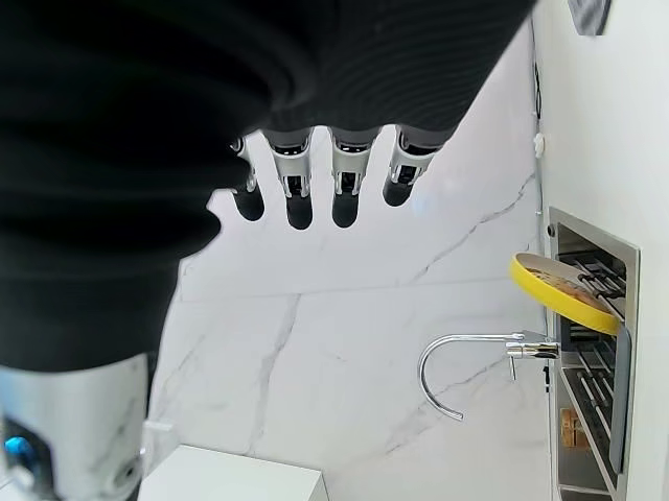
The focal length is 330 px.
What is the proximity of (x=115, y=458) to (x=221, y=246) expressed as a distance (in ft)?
3.742

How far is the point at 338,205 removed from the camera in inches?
7.20

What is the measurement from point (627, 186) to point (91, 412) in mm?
459

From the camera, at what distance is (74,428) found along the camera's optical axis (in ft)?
0.201

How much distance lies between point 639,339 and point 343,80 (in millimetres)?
426

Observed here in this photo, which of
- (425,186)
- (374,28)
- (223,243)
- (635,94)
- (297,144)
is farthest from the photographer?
(223,243)

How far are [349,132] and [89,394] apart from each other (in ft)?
0.303

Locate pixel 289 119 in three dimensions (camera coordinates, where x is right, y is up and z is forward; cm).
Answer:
(-0.8, 3.7, 8.2)

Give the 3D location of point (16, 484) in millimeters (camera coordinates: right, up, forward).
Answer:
(-65, -46, 68)

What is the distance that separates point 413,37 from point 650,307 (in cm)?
38.6

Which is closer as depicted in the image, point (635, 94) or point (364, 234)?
point (635, 94)

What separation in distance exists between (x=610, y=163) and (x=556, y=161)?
0.267 meters

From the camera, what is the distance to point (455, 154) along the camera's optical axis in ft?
2.618

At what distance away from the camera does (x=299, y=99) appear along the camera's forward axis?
0.233 ft

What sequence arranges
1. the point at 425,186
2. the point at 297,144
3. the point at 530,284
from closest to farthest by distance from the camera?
1. the point at 297,144
2. the point at 530,284
3. the point at 425,186

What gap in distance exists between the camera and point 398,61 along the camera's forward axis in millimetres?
68

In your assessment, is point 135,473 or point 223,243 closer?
point 135,473

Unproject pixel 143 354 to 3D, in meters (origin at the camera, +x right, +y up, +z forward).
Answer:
(-0.035, -0.017, 0.066)

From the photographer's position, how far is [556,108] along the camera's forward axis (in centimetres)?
56.7

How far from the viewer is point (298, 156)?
0.435ft

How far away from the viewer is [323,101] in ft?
0.254

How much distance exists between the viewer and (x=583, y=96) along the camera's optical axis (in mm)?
434
